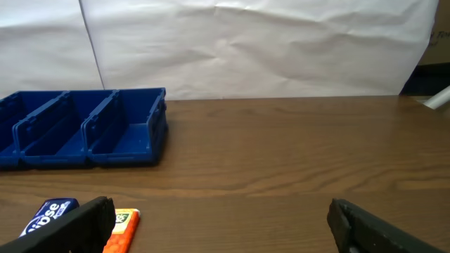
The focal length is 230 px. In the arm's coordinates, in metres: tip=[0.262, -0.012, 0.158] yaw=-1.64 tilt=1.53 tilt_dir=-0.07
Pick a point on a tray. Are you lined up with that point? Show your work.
Tray: at (120, 147)
Spot straight below the gripper: below the image
Gap right in the image ≈ -0.198 m
Gap up in the image ≈ 0.274 m
Image right, in the arm's axes = (cos(yaw), sin(yaw)) = (cos(-1.64), sin(-1.64)) = (-0.069, -0.998)
Image up, in the arm's axes = (-sin(yaw), cos(yaw)) = (0.998, -0.069)
Move = gap right × image right + gap up × image up = -0.198 × (-0.069, -0.998) + 0.274 × (0.998, -0.069) = (0.287, 0.179) m
Goal = tip + move = (0.262, -0.012) + (0.287, 0.179) = (0.549, 0.167) m
Distance to move = √(0.287² + 0.179²) = 0.338 m
Lined up (within 0.02 m)? 0.338 ≥ 0.02, so no
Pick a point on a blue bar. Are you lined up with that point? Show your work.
Blue bar: at (48, 212)
Spot straight below the gripper: below the image
Gap right in the image ≈ -0.202 m
Gap up in the image ≈ 0.100 m
Image right, in the arm's axes = (cos(yaw), sin(yaw)) = (cos(-1.64), sin(-1.64)) = (-0.069, -0.998)
Image up, in the arm's axes = (-sin(yaw), cos(yaw)) = (0.998, -0.069)
Move = gap right × image right + gap up × image up = -0.202 × (-0.069, -0.998) + 0.100 × (0.998, -0.069) = (0.114, 0.195) m
Goal = tip + move = (0.262, -0.012) + (0.114, 0.195) = (0.376, 0.183) m
Distance to move = √(0.114² + 0.195²) = 0.226 m
Lined up (within 0.02 m)? 0.226 ≥ 0.02, so no
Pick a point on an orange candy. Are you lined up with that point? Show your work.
Orange candy: at (126, 221)
Spot straight below the gripper: below the image
Gap right in the image ≈ -0.118 m
Gap up in the image ≈ 0.104 m
Image right, in the arm's axes = (cos(yaw), sin(yaw)) = (cos(-1.64), sin(-1.64)) = (-0.069, -0.998)
Image up, in the arm's axes = (-sin(yaw), cos(yaw)) = (0.998, -0.069)
Move = gap right × image right + gap up × image up = -0.118 × (-0.069, -0.998) + 0.104 × (0.998, -0.069) = (0.112, 0.111) m
Goal = tip + move = (0.262, -0.012) + (0.112, 0.111) = (0.374, 0.099) m
Distance to move = √(0.112² + 0.111²) = 0.158 m
Lined up (within 0.02 m)? 0.158 ≥ 0.02, so no
